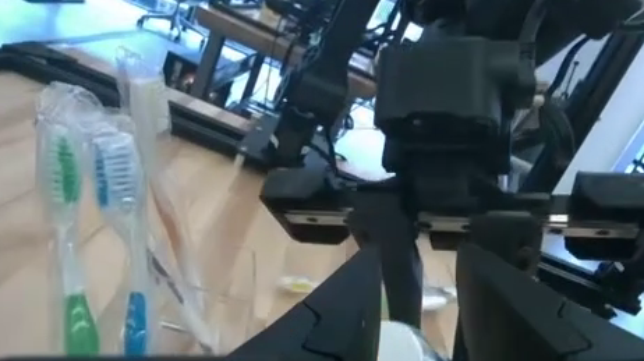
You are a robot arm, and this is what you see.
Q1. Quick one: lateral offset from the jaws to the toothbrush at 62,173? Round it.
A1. left: 13 centimetres

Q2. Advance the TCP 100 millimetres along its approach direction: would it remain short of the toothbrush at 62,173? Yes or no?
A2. no

